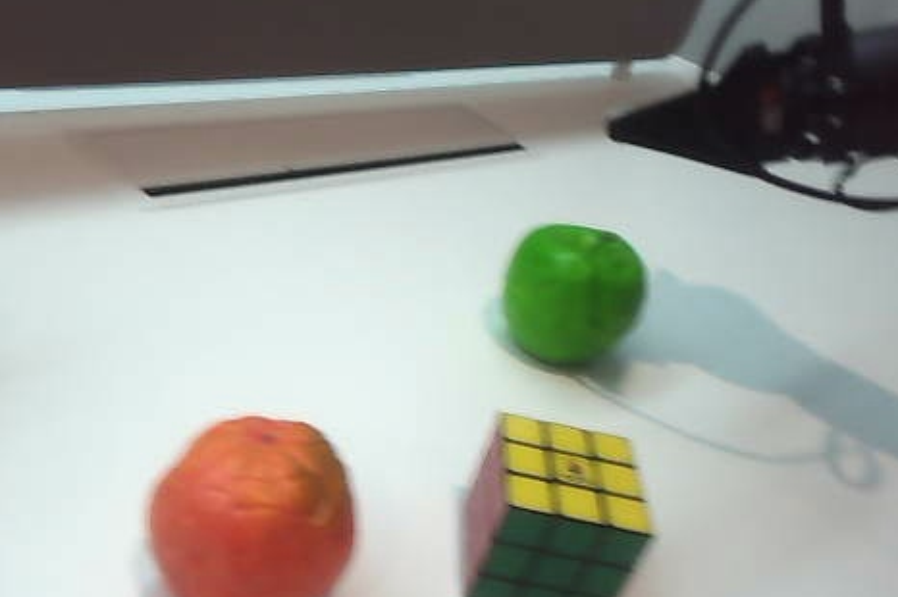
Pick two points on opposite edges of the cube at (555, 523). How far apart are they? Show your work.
Real size ≈ 7.4 cm
Edges: (467, 505), (647, 542)
Apparent size = sqrt((647 - 467)^2 + (542 - 505)^2) = 184 px
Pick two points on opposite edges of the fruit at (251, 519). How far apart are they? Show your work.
Real size ≈ 6.9 cm
Edges: (184, 452), (325, 592)
Apparent size = sqrt((325 - 184)^2 + (592 - 452)^2) = 199 px
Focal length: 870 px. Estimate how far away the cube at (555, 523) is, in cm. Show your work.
Depth = focal length * real size / apparent size = 870 * 7.4 / 184 = 35.0 cm
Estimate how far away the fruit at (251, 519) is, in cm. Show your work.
Depth = focal length * real size / apparent size = 870 * 6.9 / 199 = 30.2 cm
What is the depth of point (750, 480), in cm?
46.1
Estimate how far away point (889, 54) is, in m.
0.39
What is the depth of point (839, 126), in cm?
40.1
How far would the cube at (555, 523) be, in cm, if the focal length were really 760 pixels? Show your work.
Depth = focal length * real size / apparent size = 760 * 7.4 / 184 = 30.6 cm
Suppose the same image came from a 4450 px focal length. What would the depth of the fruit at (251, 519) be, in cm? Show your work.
Depth = focal length * real size / apparent size = 4450 * 6.9 / 199 = 154.3 cm
